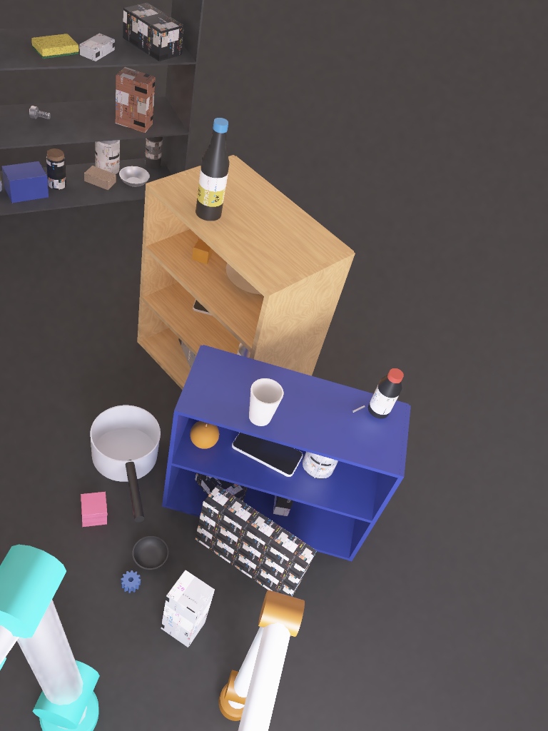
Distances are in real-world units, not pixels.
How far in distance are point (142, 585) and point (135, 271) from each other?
1.051m

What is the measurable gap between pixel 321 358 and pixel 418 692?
97.5 cm

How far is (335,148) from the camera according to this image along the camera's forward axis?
293.3cm

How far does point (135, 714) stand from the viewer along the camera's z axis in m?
1.365

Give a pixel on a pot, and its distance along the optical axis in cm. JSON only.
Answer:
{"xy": [125, 443], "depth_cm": 176.7}

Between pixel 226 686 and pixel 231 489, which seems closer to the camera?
pixel 226 686

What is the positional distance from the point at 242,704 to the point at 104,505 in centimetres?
53.7

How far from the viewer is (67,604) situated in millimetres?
1480

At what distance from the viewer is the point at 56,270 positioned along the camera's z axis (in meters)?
2.138

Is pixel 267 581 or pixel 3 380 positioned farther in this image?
pixel 3 380

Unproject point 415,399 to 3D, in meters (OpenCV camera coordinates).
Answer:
(0.430, 0.103, 2.064)

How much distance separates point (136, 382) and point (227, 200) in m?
0.596

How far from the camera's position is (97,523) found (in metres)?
1.604

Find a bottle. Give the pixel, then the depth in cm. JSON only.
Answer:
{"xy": [386, 394], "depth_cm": 141.1}

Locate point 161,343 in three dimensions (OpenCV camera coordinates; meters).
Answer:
(-0.331, -0.066, 2.004)

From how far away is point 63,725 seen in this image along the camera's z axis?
1.215 meters

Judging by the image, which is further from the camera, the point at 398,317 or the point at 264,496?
the point at 398,317

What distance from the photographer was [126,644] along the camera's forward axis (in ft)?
4.754

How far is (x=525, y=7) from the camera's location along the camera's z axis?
4.577 meters
